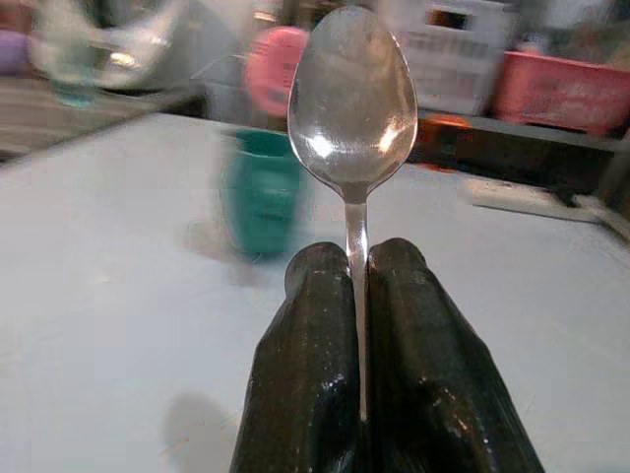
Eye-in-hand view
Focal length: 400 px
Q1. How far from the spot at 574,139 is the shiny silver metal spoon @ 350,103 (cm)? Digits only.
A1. 85.8

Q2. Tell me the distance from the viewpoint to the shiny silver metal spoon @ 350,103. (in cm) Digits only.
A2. 12.4

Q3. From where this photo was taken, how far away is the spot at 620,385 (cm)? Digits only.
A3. 26.3

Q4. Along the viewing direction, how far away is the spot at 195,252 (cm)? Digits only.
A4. 33.2

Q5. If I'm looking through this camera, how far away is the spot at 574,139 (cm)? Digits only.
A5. 79.8

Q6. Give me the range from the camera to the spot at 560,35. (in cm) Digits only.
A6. 84.0

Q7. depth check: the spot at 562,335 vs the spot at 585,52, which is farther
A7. spot at 585,52

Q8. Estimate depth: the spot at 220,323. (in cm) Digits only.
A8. 26.0

